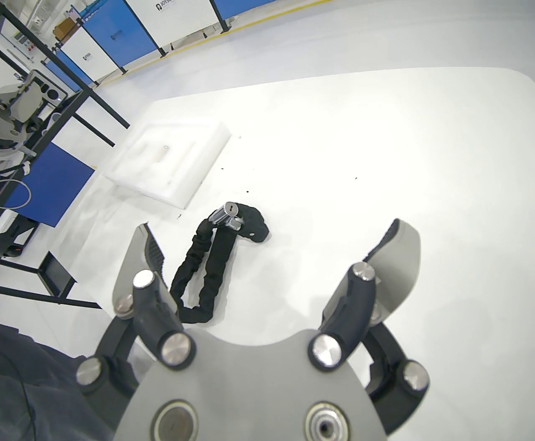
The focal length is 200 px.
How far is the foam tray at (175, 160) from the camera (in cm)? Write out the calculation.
Actual span ≈ 20.2 cm
Edges: (141, 194), (189, 118)
Apparent span = sqrt((189 - 141)^2 + (194 - 118)^2) = 90 px
Depth = focal length * actual span / apparent span = 200 * 20.2 / 90 = 44.9 cm
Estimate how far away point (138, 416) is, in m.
0.046
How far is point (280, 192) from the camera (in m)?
0.325
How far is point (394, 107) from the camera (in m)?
0.313
